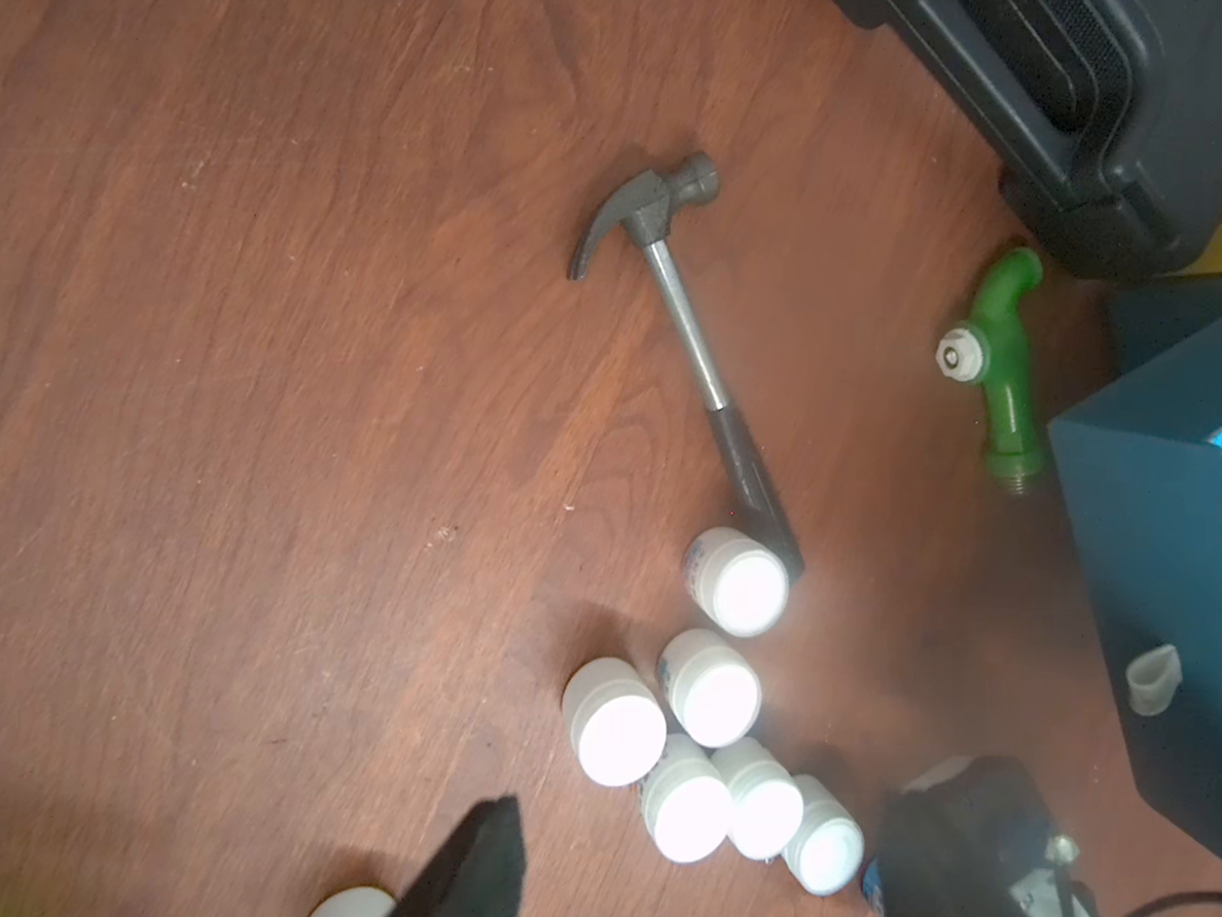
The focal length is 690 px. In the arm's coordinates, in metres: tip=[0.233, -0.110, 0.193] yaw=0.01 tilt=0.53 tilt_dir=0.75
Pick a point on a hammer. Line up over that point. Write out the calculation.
Hammer: pixel (643, 204)
Going straight down, the gripper lands at: (515, 504)
Gap right in the image: about 0.046 m
Gap up in the image: about 0.106 m
Image right, in the arm's axes = (cos(yaw), sin(yaw)) = (cos(0.01), sin(0.01)) = (1.000, 0.010)
Image up, in the arm's axes = (-sin(yaw), cos(yaw)) = (-0.010, 1.000)
Move = gap right * image right + gap up * image up = 0.046 * (1.000, 0.010) + 0.106 * (-0.010, 1.000) = (0.045, 0.106) m
Goal = tip + move = (0.233, -0.110) + (0.045, 0.106) = (0.278, -0.004) m
Length of the move = sqrt(0.045^2 + 0.106^2) = 0.115 m
Already lined up (within 0.02 m)? 0.115 >= 0.02, so no
